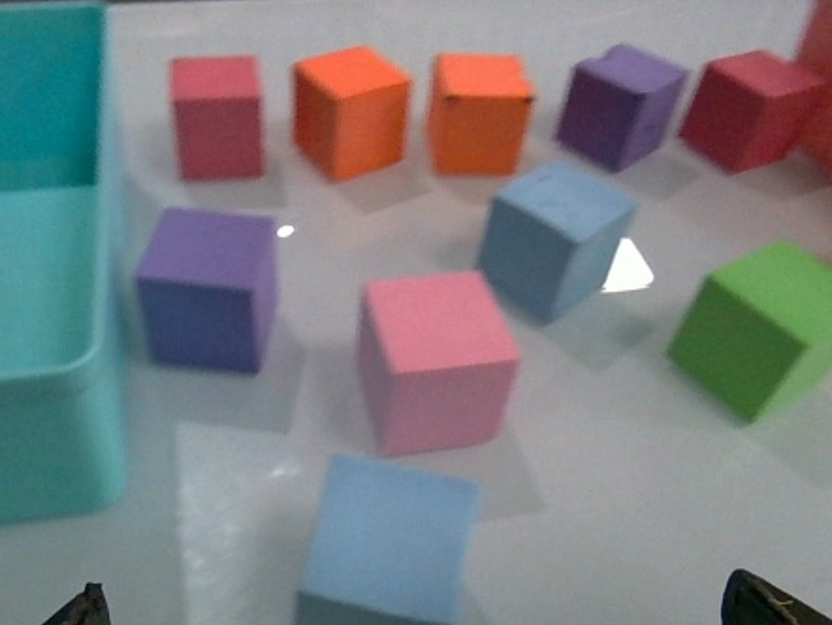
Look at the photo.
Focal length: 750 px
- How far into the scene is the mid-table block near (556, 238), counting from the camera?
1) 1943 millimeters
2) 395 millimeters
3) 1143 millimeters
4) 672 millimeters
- 2)
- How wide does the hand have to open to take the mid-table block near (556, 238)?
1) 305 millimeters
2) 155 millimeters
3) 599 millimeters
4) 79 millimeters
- 4)
